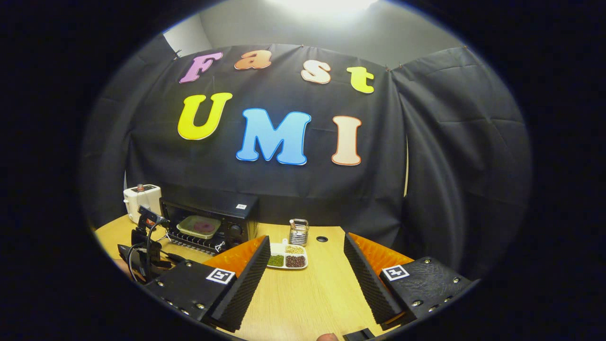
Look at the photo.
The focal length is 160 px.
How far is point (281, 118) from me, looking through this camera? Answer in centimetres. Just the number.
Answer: 74.0
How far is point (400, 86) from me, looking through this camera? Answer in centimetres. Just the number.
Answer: 65.1
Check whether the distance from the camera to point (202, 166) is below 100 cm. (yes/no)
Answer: yes
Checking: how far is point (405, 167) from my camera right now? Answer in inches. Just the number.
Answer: 29.4
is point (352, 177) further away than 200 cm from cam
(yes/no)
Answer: no
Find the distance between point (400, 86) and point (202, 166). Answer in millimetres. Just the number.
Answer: 1299
